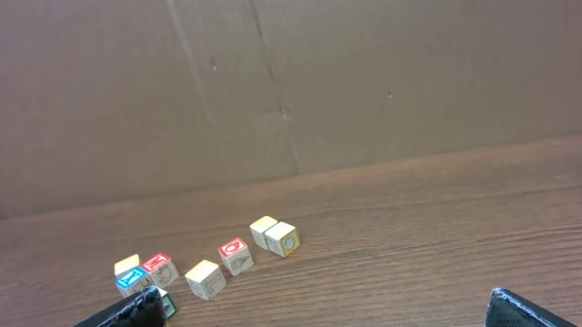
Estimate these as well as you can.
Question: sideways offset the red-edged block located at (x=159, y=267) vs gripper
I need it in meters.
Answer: Best guess: 0.208 m to the left.

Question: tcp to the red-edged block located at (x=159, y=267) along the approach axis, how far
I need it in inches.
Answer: About 10.4 in.

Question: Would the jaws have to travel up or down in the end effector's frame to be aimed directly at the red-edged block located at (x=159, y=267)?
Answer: You'd move down.

